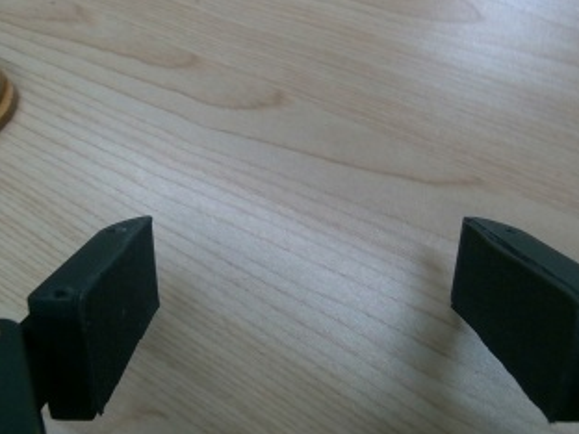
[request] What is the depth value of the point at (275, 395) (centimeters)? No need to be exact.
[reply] 10
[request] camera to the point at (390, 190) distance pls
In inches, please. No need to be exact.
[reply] 5
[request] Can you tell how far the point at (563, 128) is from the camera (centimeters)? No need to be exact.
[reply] 13
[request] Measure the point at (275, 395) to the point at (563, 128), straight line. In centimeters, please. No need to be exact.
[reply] 12
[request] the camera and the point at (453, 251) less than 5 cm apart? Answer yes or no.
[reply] No.
